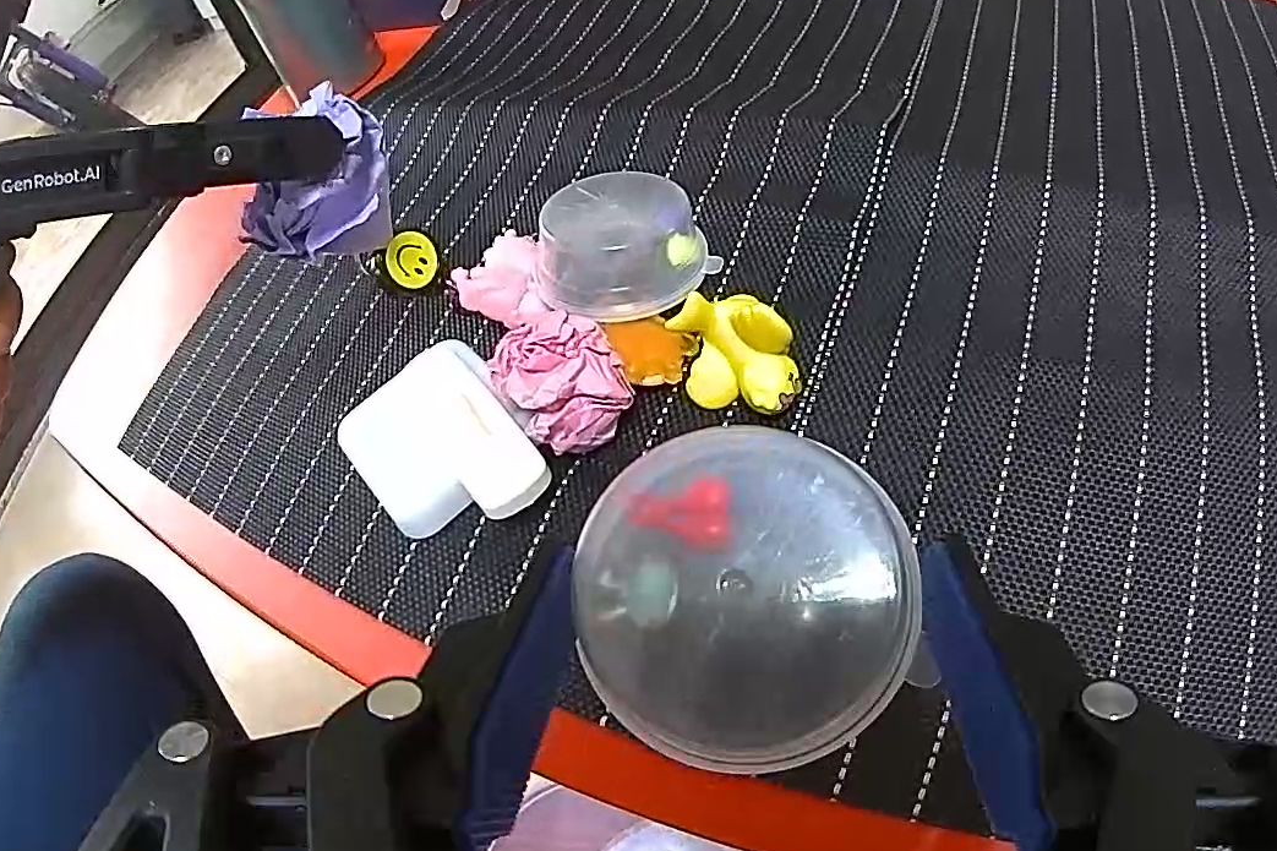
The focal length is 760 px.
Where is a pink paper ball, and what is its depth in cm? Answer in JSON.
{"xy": [563, 376], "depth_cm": 20.2}
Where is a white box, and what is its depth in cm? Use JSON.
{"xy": [438, 438], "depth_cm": 21.2}
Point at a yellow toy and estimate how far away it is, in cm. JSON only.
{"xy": [738, 344], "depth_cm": 21.5}
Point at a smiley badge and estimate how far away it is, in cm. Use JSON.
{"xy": [407, 257], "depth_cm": 26.8}
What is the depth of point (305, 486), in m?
0.233
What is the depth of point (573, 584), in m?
0.120
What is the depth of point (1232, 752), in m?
0.065
